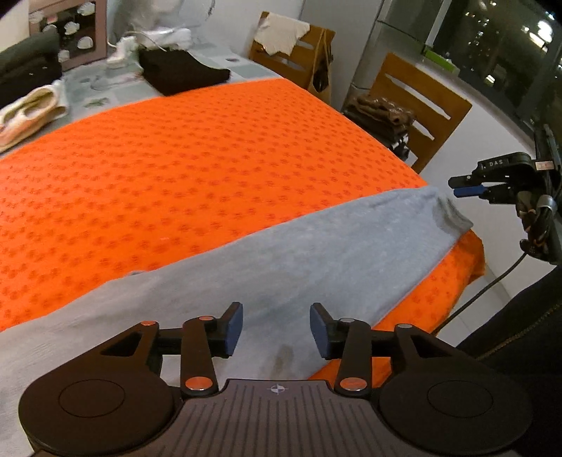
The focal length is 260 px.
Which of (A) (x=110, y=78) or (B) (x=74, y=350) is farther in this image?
(A) (x=110, y=78)

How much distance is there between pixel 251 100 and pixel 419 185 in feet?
1.146

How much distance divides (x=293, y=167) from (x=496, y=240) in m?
1.672

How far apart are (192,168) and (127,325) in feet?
0.703

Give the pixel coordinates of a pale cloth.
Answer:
(27, 109)

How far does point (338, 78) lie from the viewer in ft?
3.693

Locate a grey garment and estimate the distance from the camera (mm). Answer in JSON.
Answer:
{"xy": [281, 256], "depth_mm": 243}

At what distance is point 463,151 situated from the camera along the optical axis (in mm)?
1225

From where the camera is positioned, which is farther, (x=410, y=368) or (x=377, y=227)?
(x=377, y=227)

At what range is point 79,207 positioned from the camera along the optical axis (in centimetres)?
24.2

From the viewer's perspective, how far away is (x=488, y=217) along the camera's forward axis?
126.5cm

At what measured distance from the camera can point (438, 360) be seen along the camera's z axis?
6.4 centimetres

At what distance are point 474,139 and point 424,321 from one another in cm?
149.9

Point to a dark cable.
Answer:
[485,288]

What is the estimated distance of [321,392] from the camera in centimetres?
5.8

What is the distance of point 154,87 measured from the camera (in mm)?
438

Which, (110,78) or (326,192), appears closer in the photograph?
(326,192)

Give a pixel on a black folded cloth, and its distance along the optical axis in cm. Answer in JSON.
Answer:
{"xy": [179, 70], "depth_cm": 42.7}

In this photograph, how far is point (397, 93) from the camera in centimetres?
87.5

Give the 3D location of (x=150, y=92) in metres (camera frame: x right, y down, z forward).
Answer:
(-0.257, -0.308, 0.424)

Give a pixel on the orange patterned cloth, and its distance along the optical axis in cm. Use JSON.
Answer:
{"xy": [183, 150], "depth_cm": 32.8}

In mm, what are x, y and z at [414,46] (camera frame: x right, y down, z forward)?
(760, -1100, 1002)
